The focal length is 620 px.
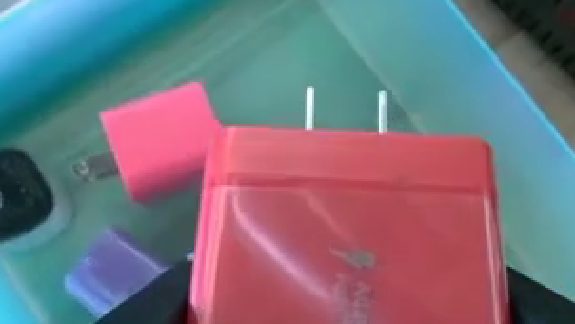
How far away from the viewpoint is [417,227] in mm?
88

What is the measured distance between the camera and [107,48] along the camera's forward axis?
0.827 ft

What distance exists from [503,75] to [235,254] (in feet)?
0.489

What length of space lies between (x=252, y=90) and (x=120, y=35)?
0.196ft

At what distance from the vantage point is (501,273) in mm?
87

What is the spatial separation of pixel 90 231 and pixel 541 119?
0.176m

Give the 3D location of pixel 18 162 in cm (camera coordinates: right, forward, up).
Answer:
(-9.8, 22.1, 0.0)

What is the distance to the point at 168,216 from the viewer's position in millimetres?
255

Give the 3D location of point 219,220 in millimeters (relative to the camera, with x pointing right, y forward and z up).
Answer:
(-10, 89, -9)

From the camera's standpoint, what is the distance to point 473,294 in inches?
3.30

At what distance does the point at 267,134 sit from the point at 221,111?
177 mm

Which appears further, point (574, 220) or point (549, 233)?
point (549, 233)

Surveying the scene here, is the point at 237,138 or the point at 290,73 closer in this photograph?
the point at 237,138

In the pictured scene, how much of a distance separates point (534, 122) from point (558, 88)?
8.9 centimetres

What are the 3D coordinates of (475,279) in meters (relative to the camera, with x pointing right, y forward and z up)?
(0.026, 0.085, -0.016)

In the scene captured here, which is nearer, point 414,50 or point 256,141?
point 256,141

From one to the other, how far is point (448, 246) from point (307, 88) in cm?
19.3

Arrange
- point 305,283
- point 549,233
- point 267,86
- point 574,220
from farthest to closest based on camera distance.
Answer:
point 267,86
point 549,233
point 574,220
point 305,283

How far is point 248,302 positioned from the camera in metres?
0.084

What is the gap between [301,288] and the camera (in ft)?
0.278

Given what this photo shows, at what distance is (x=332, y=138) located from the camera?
95 mm

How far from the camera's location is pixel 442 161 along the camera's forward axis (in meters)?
0.093

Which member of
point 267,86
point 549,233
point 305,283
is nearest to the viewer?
point 305,283
